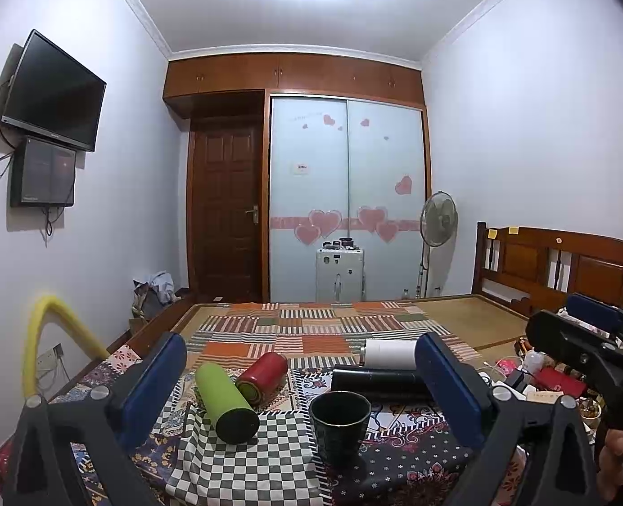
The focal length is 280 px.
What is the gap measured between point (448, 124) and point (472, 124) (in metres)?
0.356

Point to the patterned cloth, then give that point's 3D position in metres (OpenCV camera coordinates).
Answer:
[391,474], at (0.102, 0.273, 0.250)

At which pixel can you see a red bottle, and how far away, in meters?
(264, 375), 0.433 meters

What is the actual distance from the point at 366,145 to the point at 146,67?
2.063 m

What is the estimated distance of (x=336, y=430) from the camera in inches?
10.14

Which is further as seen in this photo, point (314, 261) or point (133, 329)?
point (314, 261)

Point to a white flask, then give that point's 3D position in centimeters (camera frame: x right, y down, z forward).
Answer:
(391, 354), at (14.6, 18.4, 46.6)

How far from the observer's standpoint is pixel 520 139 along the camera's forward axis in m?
1.209

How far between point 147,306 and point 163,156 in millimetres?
1448

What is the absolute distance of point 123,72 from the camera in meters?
1.273

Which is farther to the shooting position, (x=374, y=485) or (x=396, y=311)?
(x=396, y=311)

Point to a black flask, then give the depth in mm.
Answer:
(376, 380), 407 mm

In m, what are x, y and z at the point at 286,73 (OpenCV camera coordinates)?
(-0.213, -1.644, 2.138)

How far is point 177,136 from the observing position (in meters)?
2.585

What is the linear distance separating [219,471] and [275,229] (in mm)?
2180

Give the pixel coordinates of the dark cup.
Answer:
[339, 424]

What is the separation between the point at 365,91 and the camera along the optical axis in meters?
2.237

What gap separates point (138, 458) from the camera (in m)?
0.230

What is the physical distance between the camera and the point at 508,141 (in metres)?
1.327

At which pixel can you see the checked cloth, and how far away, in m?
(247, 469), 0.265 m

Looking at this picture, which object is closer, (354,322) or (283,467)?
(283,467)

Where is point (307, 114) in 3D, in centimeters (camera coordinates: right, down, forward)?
(-3.0, -124.4, 226.1)

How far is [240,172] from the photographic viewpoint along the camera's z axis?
110.77 inches
